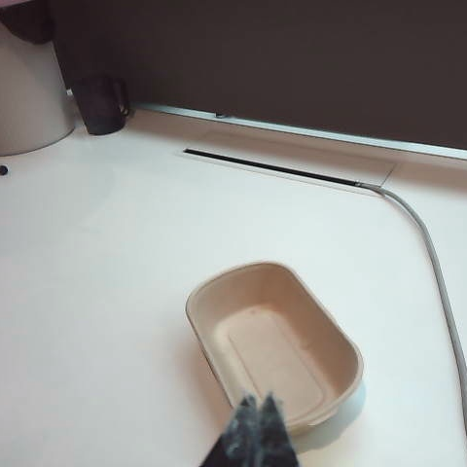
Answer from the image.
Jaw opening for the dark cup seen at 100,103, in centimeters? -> Approx. 9.4 centimeters
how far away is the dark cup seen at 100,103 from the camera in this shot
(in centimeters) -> Approx. 85.6 centimeters
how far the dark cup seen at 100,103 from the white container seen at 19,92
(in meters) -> Approx. 0.133 meters
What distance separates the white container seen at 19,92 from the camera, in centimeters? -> Approx. 79.2 centimeters
